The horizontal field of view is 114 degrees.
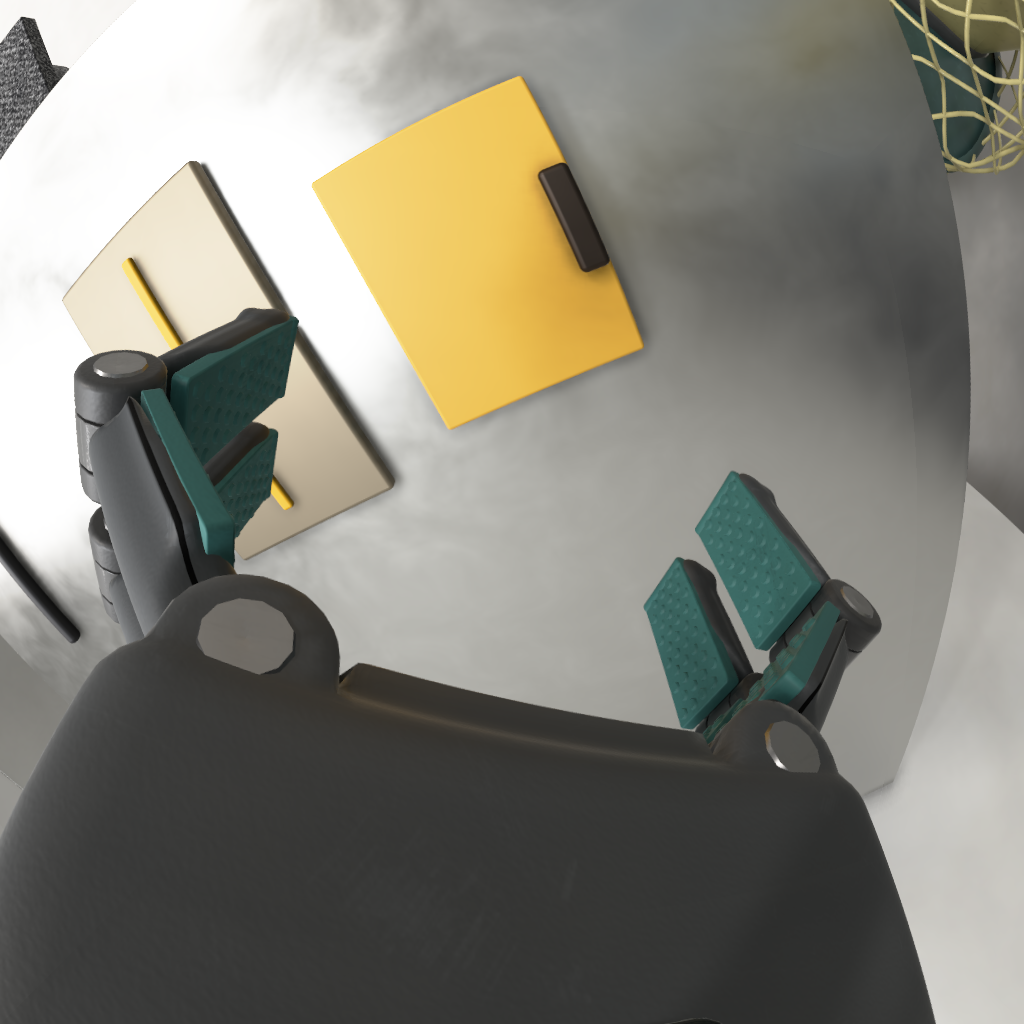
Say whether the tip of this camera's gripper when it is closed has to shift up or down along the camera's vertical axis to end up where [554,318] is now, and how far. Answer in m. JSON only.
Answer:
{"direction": "up", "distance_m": 0.080}

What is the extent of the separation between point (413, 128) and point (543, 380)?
133 mm

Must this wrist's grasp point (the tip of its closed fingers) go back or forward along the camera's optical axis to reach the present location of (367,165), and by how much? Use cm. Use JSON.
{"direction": "forward", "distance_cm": 5.4}

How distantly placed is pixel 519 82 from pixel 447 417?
16.3 centimetres

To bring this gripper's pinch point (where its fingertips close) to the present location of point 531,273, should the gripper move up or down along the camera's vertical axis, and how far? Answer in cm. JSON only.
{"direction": "up", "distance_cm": 9.8}

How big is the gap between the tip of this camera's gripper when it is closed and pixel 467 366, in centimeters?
12.4

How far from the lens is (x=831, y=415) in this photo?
271mm

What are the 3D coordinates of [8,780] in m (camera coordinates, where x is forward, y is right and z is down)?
(0.585, -1.028, 0.548)

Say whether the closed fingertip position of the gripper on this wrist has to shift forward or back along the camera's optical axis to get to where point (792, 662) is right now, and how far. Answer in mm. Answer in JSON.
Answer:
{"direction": "back", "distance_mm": 65}

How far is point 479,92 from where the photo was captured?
0.549 feet

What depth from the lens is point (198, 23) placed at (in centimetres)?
14.5

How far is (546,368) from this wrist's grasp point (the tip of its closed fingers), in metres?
0.125

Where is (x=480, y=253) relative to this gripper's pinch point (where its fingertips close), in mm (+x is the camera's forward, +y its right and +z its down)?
(78, -10, -105)

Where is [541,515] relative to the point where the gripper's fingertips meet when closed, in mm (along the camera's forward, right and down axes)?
(181, 22, 10)

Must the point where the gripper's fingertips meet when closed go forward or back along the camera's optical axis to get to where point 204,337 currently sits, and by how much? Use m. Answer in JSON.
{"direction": "back", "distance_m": 0.048}

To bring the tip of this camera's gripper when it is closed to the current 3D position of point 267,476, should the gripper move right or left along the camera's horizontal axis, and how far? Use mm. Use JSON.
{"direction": "left", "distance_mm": 59}

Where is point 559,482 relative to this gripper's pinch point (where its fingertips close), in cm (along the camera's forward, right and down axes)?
(16.9, 3.2, -0.9)

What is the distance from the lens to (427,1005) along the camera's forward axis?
0.061 feet

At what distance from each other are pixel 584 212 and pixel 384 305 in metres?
0.098

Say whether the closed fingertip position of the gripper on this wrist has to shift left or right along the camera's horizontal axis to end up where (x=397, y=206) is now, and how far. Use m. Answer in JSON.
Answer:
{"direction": "left", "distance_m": 0.046}
